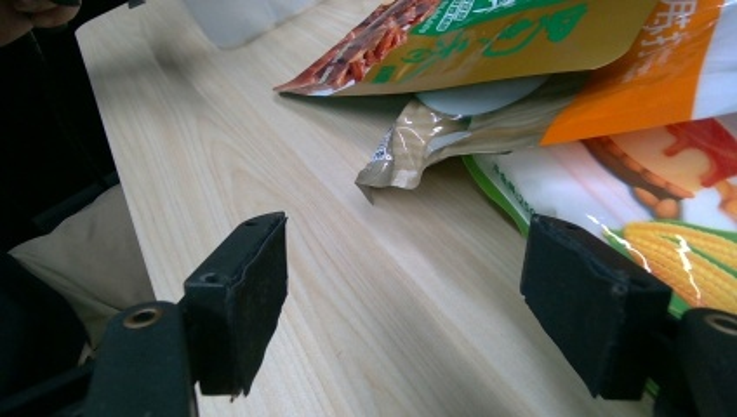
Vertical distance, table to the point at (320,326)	0 cm
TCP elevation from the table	6 cm
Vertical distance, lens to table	15 cm
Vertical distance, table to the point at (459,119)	3 cm
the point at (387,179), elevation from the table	2 cm
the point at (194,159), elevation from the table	0 cm
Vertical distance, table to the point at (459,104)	4 cm
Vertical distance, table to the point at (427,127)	3 cm
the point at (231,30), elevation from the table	2 cm
